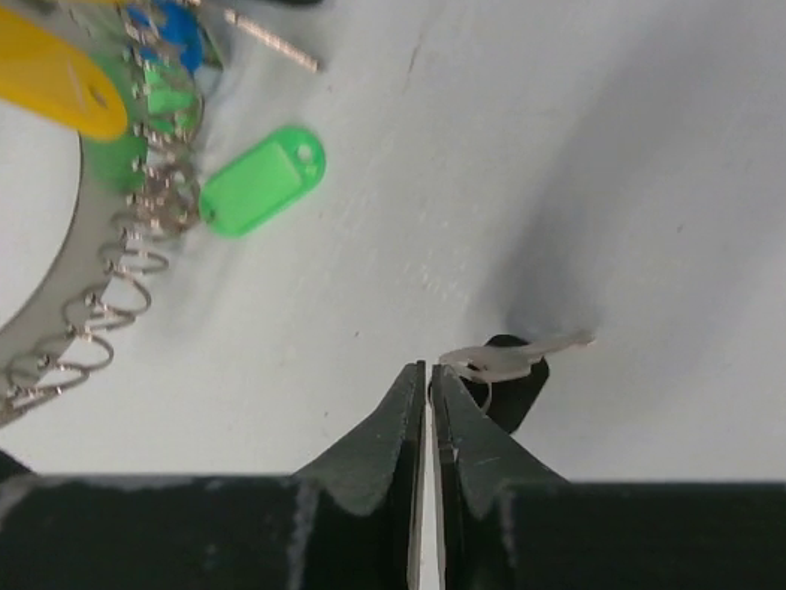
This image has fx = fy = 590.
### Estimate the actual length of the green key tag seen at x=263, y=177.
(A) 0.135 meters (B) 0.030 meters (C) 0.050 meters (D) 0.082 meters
(C) 0.050 meters

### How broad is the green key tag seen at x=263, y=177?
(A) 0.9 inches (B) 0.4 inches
(A) 0.9 inches

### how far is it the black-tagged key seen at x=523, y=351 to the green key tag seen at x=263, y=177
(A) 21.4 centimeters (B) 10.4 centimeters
(B) 10.4 centimeters

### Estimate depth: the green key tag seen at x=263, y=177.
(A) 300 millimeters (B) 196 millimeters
(B) 196 millimeters

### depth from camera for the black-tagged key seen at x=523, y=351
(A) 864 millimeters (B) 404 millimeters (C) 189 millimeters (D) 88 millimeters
(C) 189 millimeters

